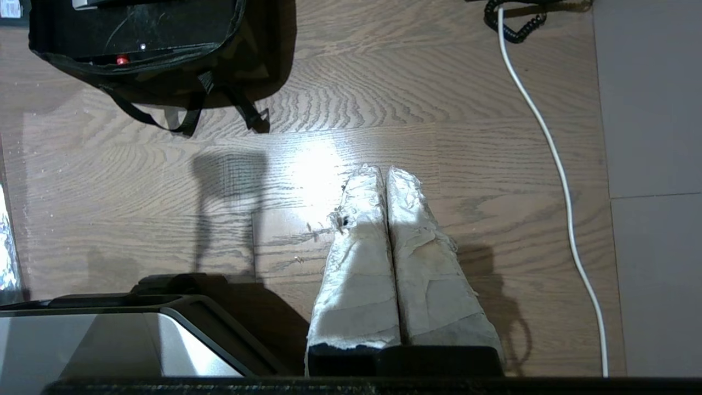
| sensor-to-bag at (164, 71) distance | 0.490 meters |
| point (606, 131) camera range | 0.589 meters |
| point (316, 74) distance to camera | 0.633 meters |
